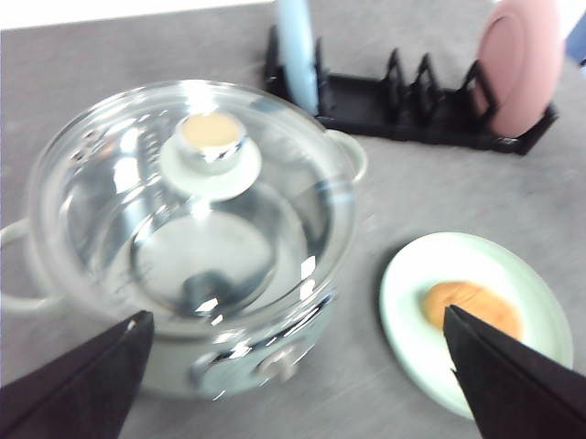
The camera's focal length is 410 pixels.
I'm wondering how far the point at (167, 218) is from the point at (562, 417).
1. 15 inches
2. 8 inches
Answer: 1
What's the depth of the point at (97, 55) in this frame?
1. 10 inches
2. 6 inches
3. 15 inches
4. 24 inches
Answer: 4
Could you tell me how far apart the point at (203, 315) and the point at (115, 158) really are?
1. 6 inches
2. 4 inches
3. 11 inches
Answer: 1
Could you estimate how far the point at (167, 218) is from the camera?
1. 23 inches
2. 32 inches
3. 16 inches
Answer: 3
Okay, the point at (115, 158) versus the point at (496, 219): which one's closer to the camera?
1. the point at (115, 158)
2. the point at (496, 219)
Answer: 1
